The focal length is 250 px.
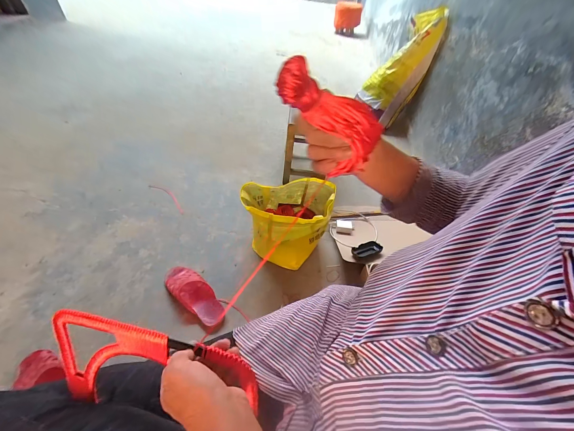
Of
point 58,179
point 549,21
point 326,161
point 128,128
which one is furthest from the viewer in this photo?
point 128,128

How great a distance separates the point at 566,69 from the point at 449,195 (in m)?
0.60

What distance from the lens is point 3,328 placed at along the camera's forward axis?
2.181ft

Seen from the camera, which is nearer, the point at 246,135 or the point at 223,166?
the point at 223,166

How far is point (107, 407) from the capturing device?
1.237 ft

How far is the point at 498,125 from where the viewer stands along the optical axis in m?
0.78

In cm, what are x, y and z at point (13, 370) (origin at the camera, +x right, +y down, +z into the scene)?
(-66.7, 37.8, 60.1)

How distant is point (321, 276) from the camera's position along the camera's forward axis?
848 millimetres

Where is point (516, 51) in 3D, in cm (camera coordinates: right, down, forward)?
(68.6, -49.0, 73.7)

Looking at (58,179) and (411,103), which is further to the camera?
(411,103)

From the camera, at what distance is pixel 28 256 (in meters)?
0.79

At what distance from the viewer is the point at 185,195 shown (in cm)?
101.2

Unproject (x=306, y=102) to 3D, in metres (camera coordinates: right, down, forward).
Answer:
(0.021, -0.120, 0.263)

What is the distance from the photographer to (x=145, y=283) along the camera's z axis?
77.3 cm

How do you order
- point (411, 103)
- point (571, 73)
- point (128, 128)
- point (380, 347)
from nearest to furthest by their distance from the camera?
point (380, 347), point (571, 73), point (411, 103), point (128, 128)

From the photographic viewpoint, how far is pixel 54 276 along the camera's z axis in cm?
76.3

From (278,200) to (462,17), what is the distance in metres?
1.07

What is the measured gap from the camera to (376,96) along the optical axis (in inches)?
50.41

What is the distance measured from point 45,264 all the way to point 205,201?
53.0 cm

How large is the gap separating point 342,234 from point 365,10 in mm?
2262

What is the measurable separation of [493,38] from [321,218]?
87.1 centimetres

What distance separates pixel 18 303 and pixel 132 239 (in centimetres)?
32.5

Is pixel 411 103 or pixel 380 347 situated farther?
pixel 411 103
